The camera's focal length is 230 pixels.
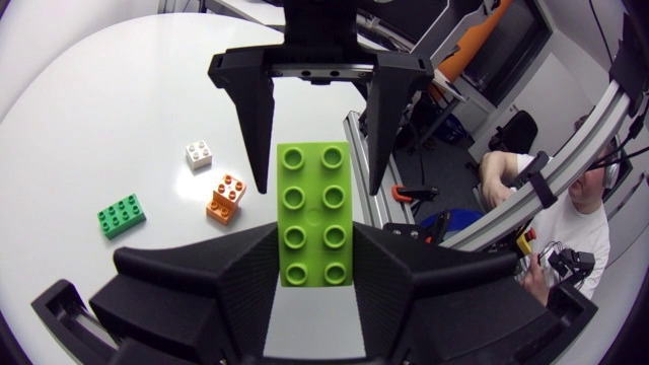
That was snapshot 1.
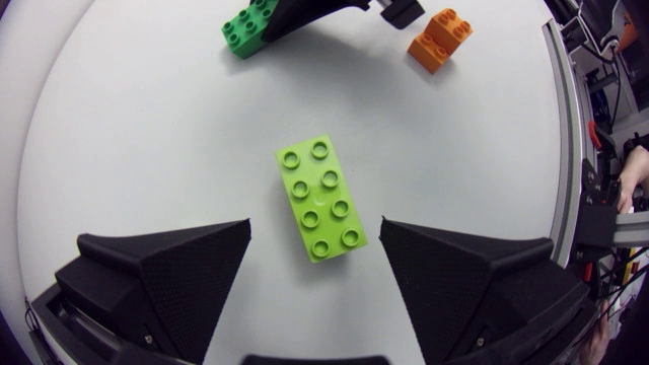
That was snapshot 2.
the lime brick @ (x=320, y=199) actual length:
62 millimetres.
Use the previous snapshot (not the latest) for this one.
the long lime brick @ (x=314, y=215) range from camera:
95 millimetres.
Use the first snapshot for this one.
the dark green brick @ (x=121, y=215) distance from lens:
197 millimetres.
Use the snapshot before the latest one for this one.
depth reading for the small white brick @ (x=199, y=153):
300 millimetres.
